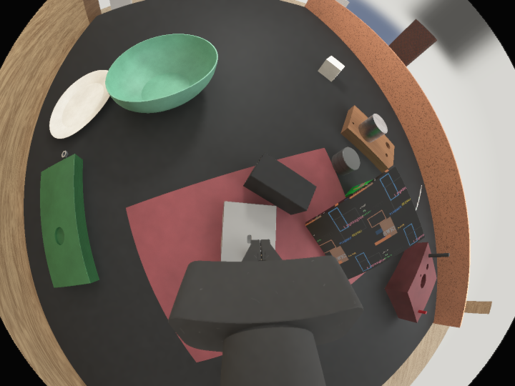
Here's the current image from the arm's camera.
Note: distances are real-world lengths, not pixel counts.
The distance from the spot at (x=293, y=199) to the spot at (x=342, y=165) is 139 mm.
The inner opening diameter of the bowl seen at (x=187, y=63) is 188 mm.
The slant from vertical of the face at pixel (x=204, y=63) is 36 deg.
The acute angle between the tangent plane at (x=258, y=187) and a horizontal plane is 90 deg.
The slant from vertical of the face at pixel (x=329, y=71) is 0 deg.
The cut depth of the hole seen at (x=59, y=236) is 6 mm.
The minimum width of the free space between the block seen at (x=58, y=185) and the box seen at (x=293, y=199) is 262 mm.
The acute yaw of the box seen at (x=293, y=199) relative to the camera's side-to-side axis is 28 deg.
